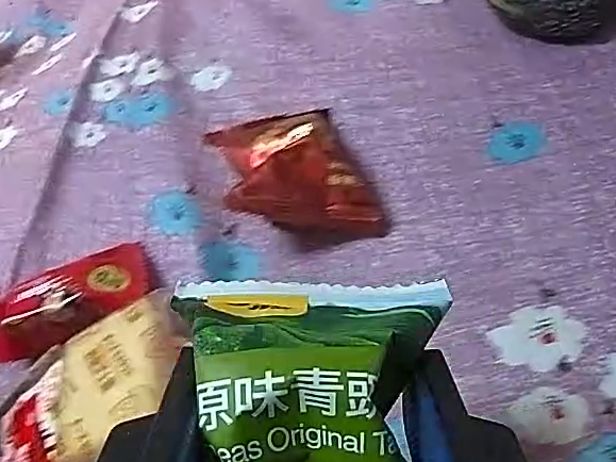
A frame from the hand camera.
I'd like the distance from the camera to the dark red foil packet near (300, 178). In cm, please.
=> 22.9 centimeters.
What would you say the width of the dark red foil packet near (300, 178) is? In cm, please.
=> 4.9 centimeters.
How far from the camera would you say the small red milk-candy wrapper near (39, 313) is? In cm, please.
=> 21.9 centimeters.
